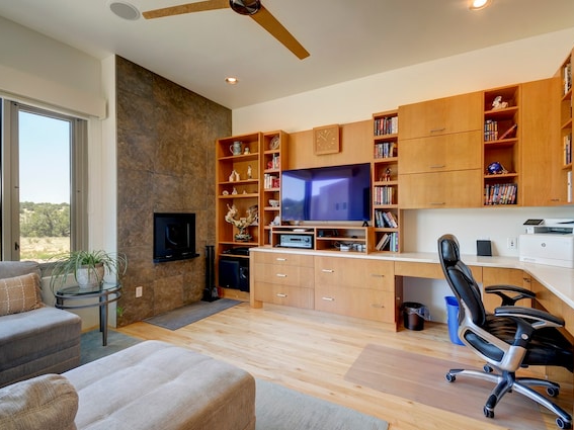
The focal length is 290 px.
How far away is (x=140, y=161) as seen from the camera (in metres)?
3.33

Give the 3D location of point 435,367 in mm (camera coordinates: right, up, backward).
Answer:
(1174, -1206, -2250)

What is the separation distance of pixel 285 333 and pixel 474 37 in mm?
3450

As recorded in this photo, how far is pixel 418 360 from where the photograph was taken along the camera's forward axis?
7.76 ft

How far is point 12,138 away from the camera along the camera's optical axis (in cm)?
268

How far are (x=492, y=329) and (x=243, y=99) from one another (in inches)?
157

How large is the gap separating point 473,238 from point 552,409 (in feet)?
5.60

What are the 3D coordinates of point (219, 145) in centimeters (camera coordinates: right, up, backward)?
(-104, 107, -438)

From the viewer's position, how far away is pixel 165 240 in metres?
3.58

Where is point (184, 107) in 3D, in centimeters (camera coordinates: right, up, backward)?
(-138, 145, -387)

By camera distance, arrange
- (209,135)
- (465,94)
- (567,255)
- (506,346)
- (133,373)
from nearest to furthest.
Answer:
(133,373), (506,346), (567,255), (465,94), (209,135)

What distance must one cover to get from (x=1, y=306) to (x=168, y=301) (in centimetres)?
168

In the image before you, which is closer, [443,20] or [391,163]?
[443,20]

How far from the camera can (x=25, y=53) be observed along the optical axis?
268 centimetres

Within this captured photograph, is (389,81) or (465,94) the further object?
(389,81)

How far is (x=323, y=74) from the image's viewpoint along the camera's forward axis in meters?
3.48

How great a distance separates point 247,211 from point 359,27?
2.75 m

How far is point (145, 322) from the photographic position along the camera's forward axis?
3.28 metres

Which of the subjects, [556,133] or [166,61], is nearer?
[556,133]

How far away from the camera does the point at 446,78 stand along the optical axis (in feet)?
10.2

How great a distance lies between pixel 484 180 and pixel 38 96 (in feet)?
14.1

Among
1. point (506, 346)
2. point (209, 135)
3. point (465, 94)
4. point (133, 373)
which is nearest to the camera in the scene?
point (133, 373)

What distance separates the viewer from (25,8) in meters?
2.41
